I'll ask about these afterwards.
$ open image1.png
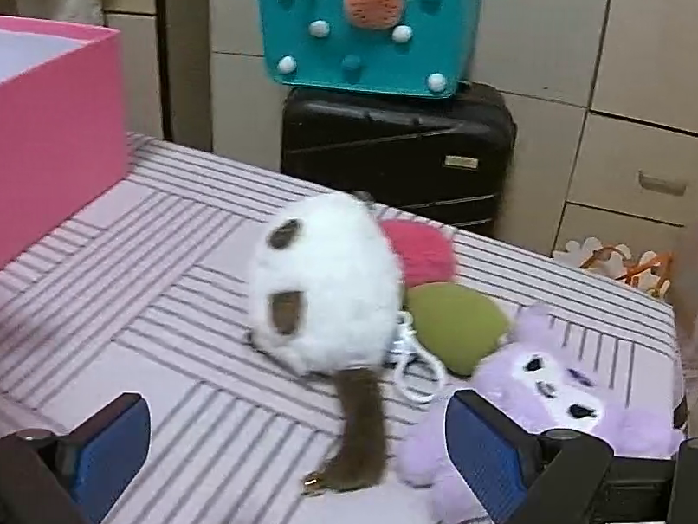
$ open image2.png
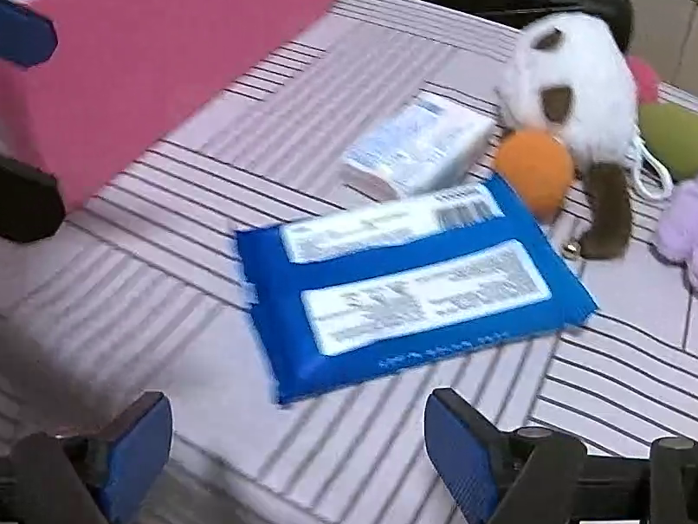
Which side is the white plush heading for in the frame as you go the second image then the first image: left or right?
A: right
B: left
B
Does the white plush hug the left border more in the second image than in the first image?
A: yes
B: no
B
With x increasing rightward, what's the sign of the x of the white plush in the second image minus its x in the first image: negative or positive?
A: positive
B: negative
A
